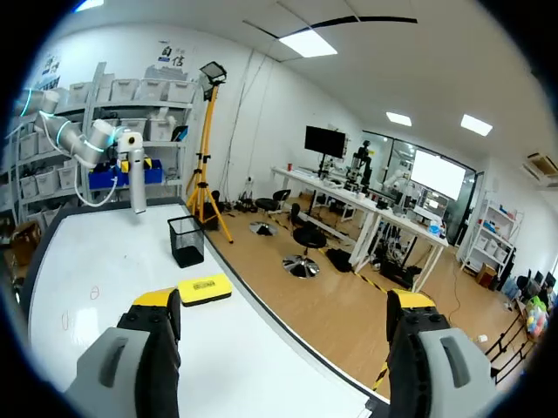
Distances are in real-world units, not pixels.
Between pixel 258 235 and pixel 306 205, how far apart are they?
5.866ft

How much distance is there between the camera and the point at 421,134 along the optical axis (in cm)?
368.9

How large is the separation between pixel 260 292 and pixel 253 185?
2.11m

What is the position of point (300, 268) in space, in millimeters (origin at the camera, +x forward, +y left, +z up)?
(1726, -163, -540)

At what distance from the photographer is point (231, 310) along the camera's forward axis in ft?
1.02

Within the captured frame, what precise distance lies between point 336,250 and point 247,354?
2.01 metres

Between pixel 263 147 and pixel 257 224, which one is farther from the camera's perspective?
pixel 263 147

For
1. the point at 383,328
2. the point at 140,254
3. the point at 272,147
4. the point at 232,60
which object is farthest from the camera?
the point at 272,147

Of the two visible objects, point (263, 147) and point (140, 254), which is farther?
point (263, 147)

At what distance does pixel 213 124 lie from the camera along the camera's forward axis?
2231 mm

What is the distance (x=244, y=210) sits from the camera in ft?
9.20

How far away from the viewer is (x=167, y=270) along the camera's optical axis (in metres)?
0.35

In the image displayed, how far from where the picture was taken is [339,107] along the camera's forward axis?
4.02m

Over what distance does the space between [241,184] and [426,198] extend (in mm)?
2667

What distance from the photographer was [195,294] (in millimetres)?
292

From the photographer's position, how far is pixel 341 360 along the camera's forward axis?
856 millimetres

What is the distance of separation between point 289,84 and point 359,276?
3299mm

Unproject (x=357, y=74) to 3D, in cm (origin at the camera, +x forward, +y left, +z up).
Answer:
(230.7, -128.1, 239.4)

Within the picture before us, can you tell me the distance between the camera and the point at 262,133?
2.86 m

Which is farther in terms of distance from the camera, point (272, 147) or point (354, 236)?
point (272, 147)

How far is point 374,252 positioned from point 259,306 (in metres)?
2.35

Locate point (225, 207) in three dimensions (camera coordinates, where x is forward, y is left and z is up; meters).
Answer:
(2.702, 0.885, 0.083)

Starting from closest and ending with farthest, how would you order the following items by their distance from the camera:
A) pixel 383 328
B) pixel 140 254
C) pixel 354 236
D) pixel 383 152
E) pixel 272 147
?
pixel 140 254, pixel 383 328, pixel 354 236, pixel 272 147, pixel 383 152
